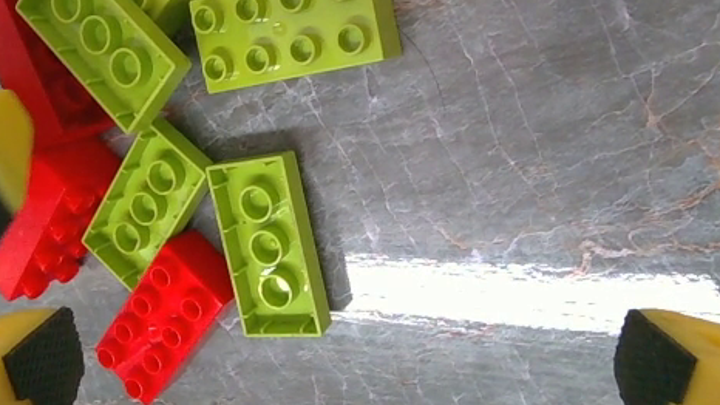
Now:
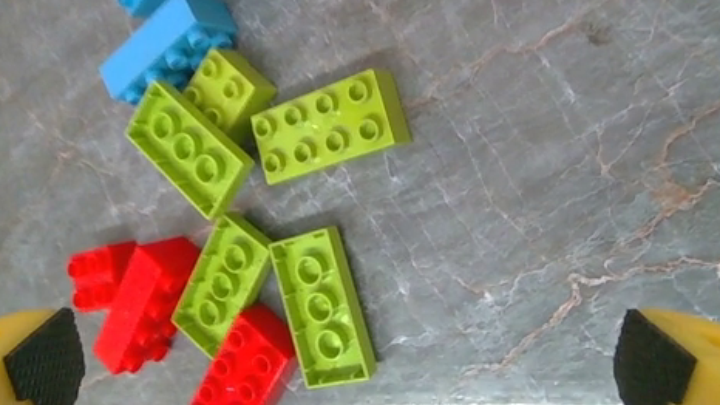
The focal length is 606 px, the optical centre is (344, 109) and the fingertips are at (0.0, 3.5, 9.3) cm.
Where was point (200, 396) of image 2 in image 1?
[114, 333]
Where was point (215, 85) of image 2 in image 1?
out of view
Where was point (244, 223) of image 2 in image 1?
[175, 134]
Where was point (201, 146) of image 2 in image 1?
[119, 35]
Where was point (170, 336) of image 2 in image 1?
[80, 255]
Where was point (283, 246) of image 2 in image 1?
[224, 170]
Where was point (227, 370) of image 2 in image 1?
[149, 308]
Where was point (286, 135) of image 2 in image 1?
[237, 31]
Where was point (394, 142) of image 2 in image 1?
[383, 58]
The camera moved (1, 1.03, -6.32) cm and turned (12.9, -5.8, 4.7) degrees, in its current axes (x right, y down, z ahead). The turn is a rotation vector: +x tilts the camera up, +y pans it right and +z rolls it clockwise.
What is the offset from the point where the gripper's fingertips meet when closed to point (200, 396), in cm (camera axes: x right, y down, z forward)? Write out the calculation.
Match in image 1: (114, 333)
Lens distortion: small
Without the rotation = (114, 333) rotated by (-12.9, 5.8, -4.7) degrees = (185, 512)
Disparity in y = 512 - 396 = 116 px
Pixels from centre = 512 - 109 = 403 px
Depth = (focal length · move down - pixels from centre · move ahead) / disparity = (606 · 1.03 - 403 · (-6.32)) / 116 = (624.18 - (-2546.96)) / 116 = 3171.14 / 116 = 27.3 cm
Right of the camera ≈ -6.6 cm
Down from the camera ≈ 13.1 cm
From the fingertips = (right, down, depth) - fingertips = (-6.6, 13.1, 27.3) - (0.0, 3.5, 9.3) = (-6.6, 9.6, 18.0) cm
Is that point where the fingertips would close? no
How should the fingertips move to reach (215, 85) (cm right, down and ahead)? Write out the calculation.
Match in image 1: out of view, so can't triangulate
Estimated depth ≈ 27.9 cm
Right of the camera = (x - centre x) · depth / focal length = (215 - 344) · 27.9 / 606 = -5.9 cm
Down from the camera = (y - centre y) · depth / focal length = (85 - 109) · 27.9 / 606 = -1.1 cm
From the fingertips = (right, down, depth) - fingertips = (-5.9, -1.1, 27.9) - (0.0, 3.5, 9.3) = (-5.9, -4.6, 18.6) cm
Is that point where the fingertips would close? no
